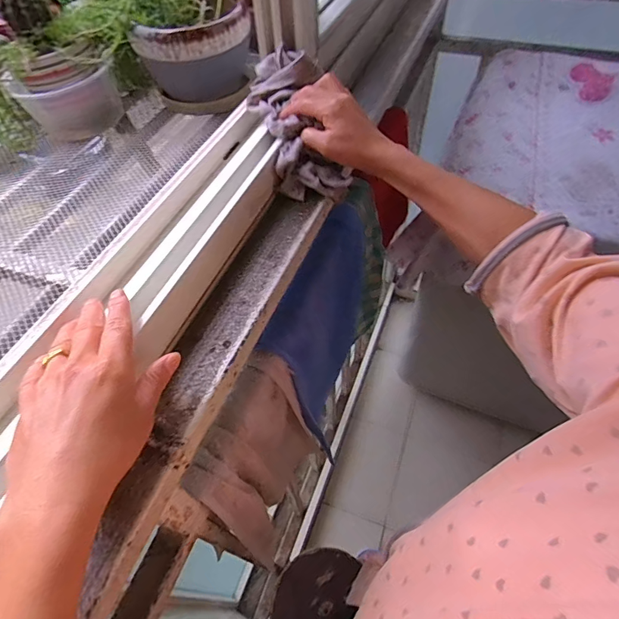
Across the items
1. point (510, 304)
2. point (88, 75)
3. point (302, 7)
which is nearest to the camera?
point (510, 304)

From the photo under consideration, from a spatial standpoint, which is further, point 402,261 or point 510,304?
point 402,261

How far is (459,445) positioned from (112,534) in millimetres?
1248

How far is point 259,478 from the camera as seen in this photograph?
0.47m

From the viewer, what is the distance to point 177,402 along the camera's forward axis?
0.31m

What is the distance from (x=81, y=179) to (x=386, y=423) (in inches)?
45.98

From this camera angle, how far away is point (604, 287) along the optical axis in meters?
0.30

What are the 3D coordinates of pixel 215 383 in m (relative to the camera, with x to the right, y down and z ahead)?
(-0.074, 0.058, 0.322)

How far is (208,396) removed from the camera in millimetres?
316

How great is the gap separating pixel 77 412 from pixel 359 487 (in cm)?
122.9

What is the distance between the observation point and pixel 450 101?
4.048 ft

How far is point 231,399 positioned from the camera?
1.460 ft

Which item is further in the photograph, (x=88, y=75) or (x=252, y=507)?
(x=88, y=75)

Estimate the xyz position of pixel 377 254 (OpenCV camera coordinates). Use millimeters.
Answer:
(128, -104, 768)

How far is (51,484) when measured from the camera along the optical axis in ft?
0.68

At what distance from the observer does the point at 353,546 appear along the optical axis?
1.24m

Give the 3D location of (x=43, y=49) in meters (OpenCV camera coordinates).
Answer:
(-0.352, -0.345, 0.540)

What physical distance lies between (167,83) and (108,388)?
0.56 meters

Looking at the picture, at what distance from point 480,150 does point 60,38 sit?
0.75 m

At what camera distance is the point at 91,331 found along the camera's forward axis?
0.904 feet

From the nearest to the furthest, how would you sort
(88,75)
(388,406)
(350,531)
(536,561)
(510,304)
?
1. (536,561)
2. (510,304)
3. (88,75)
4. (350,531)
5. (388,406)

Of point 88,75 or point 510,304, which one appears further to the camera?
point 88,75

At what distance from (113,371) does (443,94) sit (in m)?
1.34
